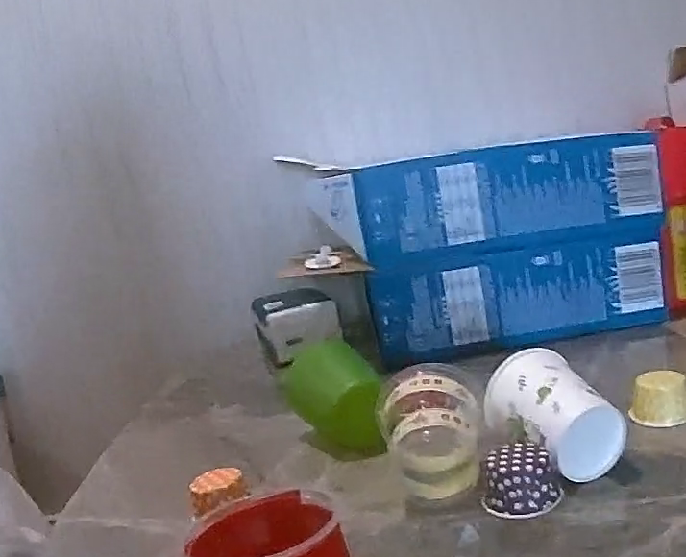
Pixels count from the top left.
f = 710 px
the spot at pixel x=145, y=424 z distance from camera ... 28.0 inches.
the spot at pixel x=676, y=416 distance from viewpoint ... 17.7 inches.
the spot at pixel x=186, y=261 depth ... 37.2 inches.
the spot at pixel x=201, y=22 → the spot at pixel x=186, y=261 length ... 12.7 inches.
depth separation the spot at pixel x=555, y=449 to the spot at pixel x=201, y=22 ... 20.0 inches.
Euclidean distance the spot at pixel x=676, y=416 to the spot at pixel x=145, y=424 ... 20.1 inches.
